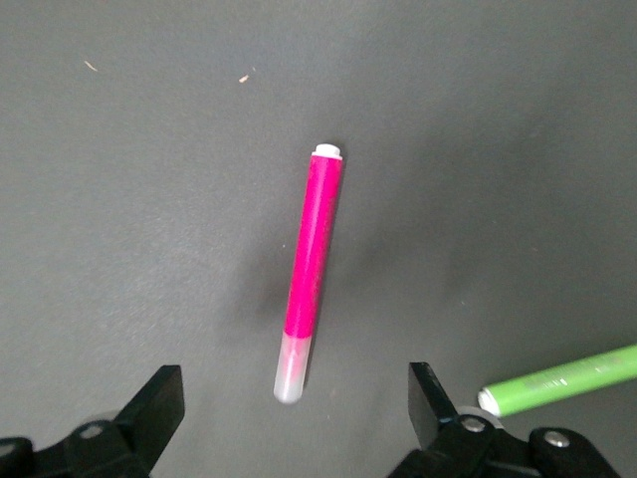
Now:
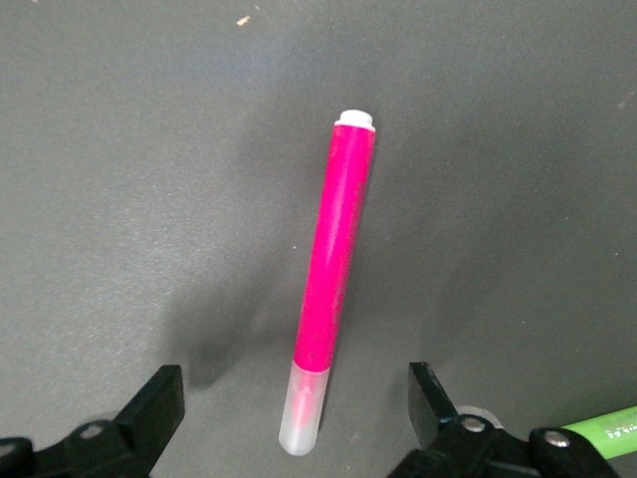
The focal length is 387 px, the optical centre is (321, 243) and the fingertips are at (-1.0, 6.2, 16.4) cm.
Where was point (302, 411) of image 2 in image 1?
[290, 370]
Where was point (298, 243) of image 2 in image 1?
[286, 243]
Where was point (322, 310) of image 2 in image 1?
[305, 293]
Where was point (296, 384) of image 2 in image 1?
[285, 349]
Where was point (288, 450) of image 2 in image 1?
[280, 400]
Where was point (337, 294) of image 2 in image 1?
[315, 281]
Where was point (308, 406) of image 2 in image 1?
[295, 366]
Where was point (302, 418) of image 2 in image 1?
[290, 375]
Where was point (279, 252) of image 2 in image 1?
[272, 250]
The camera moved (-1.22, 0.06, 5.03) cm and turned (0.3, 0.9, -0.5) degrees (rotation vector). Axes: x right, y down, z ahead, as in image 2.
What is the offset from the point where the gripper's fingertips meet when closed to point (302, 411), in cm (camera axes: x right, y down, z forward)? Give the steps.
In image 1: (290, 370)
Lens distortion: small
Corrected for the turn = (290, 370) rotated by (-0.3, -0.9, 0.5) degrees = (283, 372)
Parallax in y = 372 − 411 = -39 px
Pixels from centre = 372 − 243 = 129 px
Depth = (focal length × move down − pixels from centre × move ahead) / parallax = (387 × 0.06 − 129 × 5.03) / (-39) = (23.22 − 648.87) / (-39) = -625.65 / (-39) = 16.0 cm
Right of the camera = (x − centre x) × depth / focal length = (302 − 321) × 16.0 / 387 = -0.8 cm
Down from the camera = (y − centre y) × depth / focal length = (411 − 243) × 16.0 / 387 = 6.9 cm
Offset = (right, down, depth) − fingertips = (-0.8, 6.9, 16.0) − (-1.0, 6.2, 16.4) = (0.2, 0.7, -0.4) cm
Between the fingers? yes
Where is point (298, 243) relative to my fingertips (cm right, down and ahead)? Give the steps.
In image 1: (286, 243)
Lens distortion: small
Corrected for the turn = (286, 243) rotated by (-0.3, -0.9, 0.5) degrees = (280, 245)
Parallax in x = 280 − 298 = -18 px
Pixels from centre = 280 − 321 = -41 px
Depth = (focal length × move right − pixels from centre × move ahead) / parallax = (387 × (-1.22) − (-41) × 5.03) / (-18) = (-472.14 − (-206.23)) / (-18) = -265.91 / (-18) = 14.8 cm
Right of the camera = (x − centre x) × depth / focal length = (298 − 321) × 14.8 / 387 = -0.9 cm
Down from the camera = (y − centre y) × depth / focal length = (243 − 243) × 14.8 / 387 = 0.0 cm
Offset = (right, down, depth) − fingertips = (-0.9, 0.0, 14.8) − (-1.0, 6.2, 16.4) = (0.1, -6.2, -1.6) cm
Between the fingers? no
